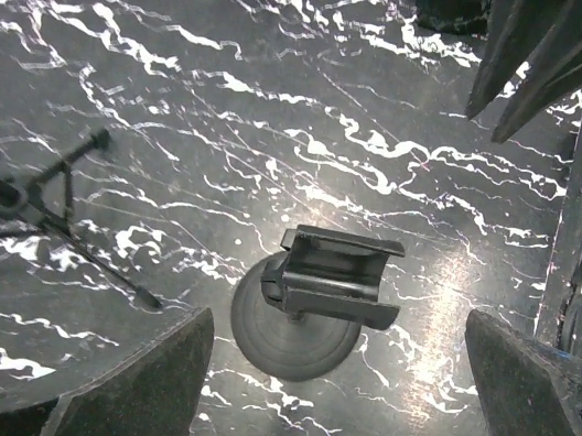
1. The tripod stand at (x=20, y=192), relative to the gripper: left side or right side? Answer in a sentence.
The lateral correction needed for the tripod stand at (x=20, y=192) is to the left.
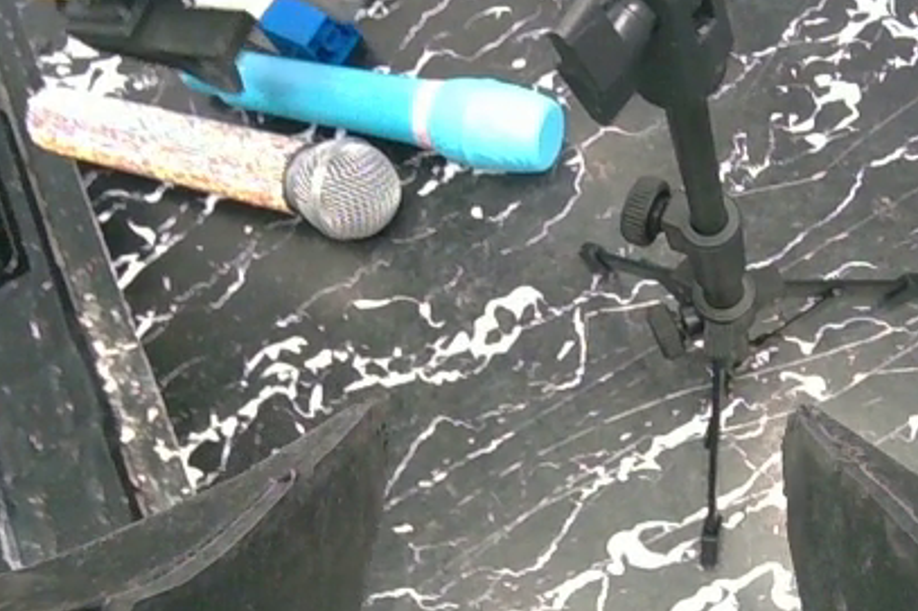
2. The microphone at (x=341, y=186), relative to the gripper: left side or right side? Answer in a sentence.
The lateral correction needed for the microphone at (x=341, y=186) is to the left.
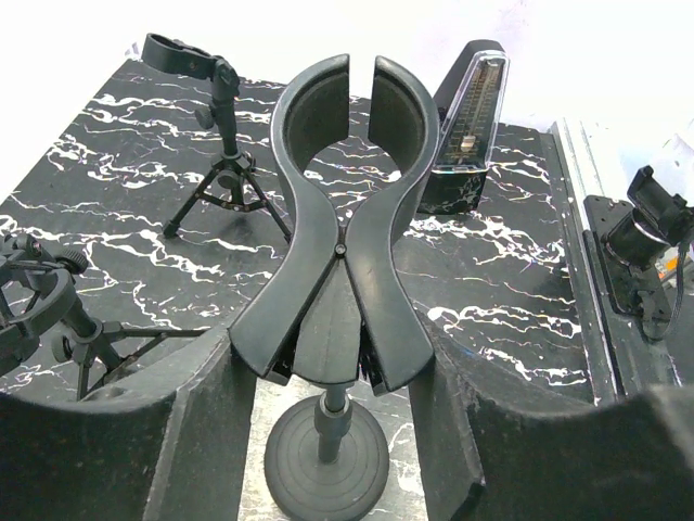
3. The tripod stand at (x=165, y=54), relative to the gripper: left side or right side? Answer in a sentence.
The lateral correction needed for the tripod stand at (x=165, y=54) is to the left.
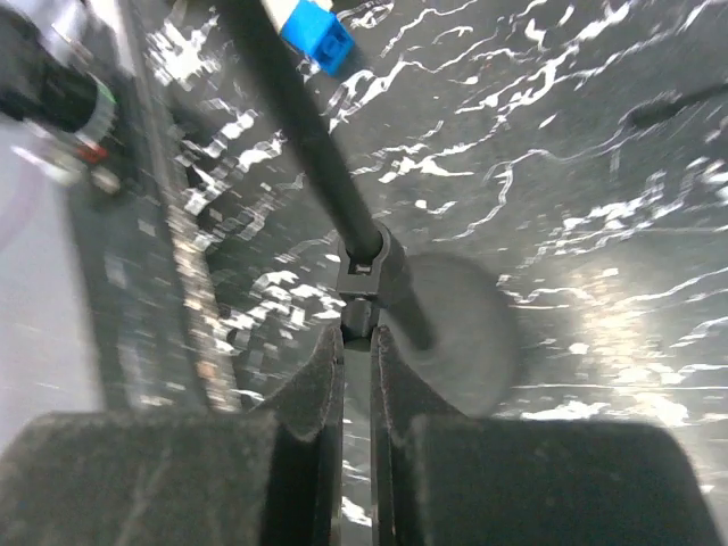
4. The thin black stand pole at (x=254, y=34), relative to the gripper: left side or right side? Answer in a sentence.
The lateral correction needed for the thin black stand pole at (x=254, y=34) is to the left.
